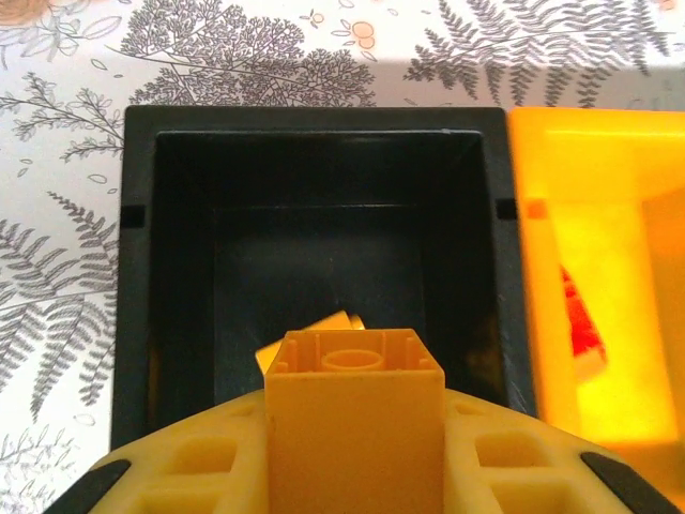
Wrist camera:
### From the camera, how far is the held brick at pixel x=353, y=396?
[a] 1.9cm
[b] 4.4cm
[c] 6.8cm
[d] 2.9cm
c

### Work out how far point x=436, y=193 is from the camera's viewpoint.
[a] 8.8cm
[b] 17.7cm
b

### Compute the depth of point x=19, y=420 in camera coordinates.
[a] 8.5cm
[b] 1.9cm
[c] 4.1cm
[d] 17.8cm
d

